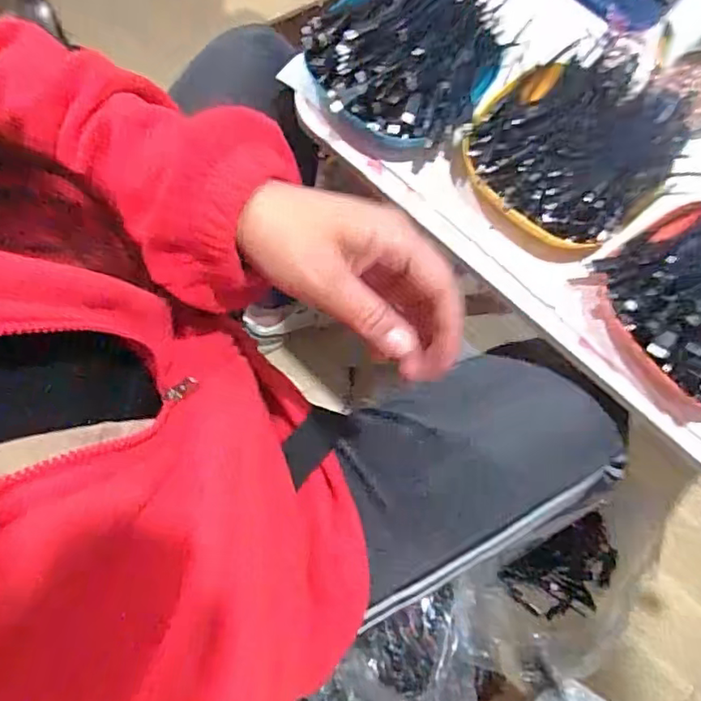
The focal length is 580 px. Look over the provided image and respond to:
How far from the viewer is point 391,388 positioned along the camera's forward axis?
0.506 metres

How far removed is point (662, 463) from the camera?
0.904 meters

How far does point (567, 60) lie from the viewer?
1.501 feet

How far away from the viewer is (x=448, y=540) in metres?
0.460

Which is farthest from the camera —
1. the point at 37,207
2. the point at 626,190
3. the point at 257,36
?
the point at 257,36

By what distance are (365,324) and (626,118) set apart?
28.0cm

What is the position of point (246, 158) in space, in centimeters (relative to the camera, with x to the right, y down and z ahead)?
(-5.2, -9.7, 28.8)

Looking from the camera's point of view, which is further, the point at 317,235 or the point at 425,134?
the point at 425,134

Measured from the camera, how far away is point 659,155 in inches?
16.87

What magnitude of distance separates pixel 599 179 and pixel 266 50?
11.30 inches

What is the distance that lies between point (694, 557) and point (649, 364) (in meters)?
0.642

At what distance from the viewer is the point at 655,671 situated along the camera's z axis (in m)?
0.837

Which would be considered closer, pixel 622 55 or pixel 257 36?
pixel 622 55

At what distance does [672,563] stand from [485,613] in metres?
0.350

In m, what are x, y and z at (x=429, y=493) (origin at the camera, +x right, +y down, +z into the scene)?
(0.061, 0.112, 0.466)

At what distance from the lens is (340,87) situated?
43.0 centimetres

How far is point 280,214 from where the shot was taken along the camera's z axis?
0.282 metres

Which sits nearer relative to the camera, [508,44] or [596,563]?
[508,44]

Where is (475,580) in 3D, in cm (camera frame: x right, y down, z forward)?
(14.9, 27.6, 72.3)

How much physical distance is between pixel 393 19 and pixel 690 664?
914mm

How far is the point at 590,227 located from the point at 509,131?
89 mm

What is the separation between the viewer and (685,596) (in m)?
0.878

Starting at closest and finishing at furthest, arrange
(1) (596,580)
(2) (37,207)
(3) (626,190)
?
(2) (37,207) → (3) (626,190) → (1) (596,580)
